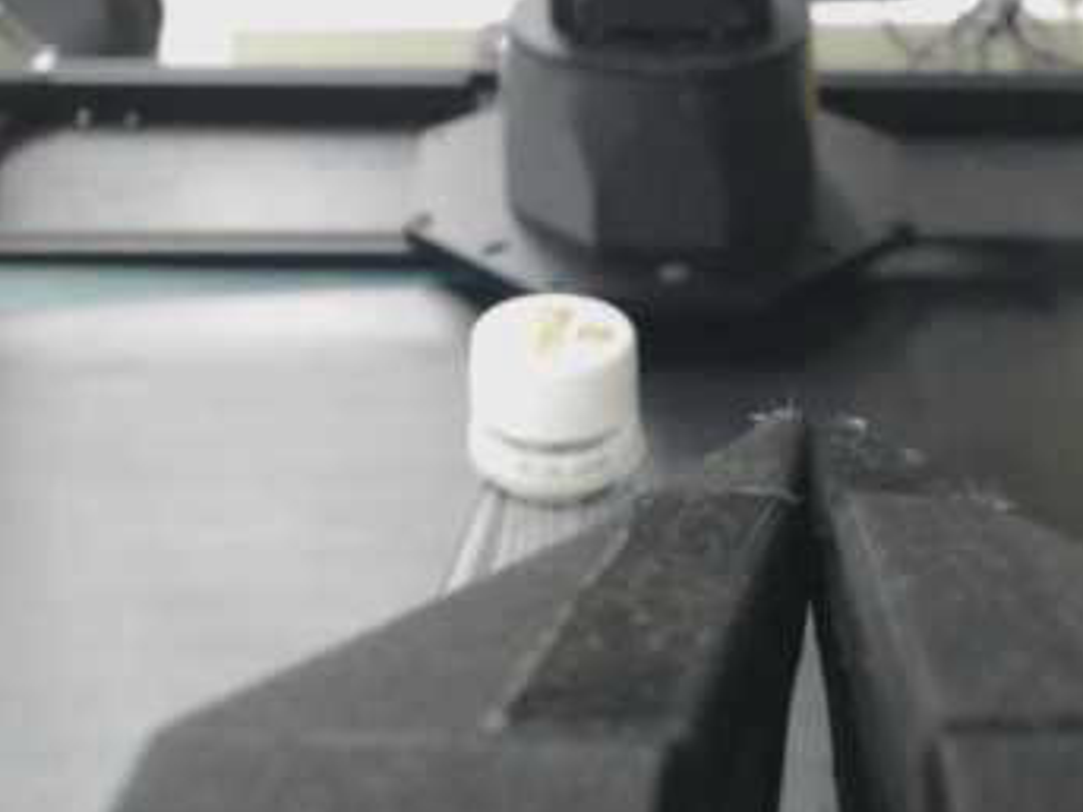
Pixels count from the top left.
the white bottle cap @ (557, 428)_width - 3 centimetres
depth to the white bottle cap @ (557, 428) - 32 centimetres
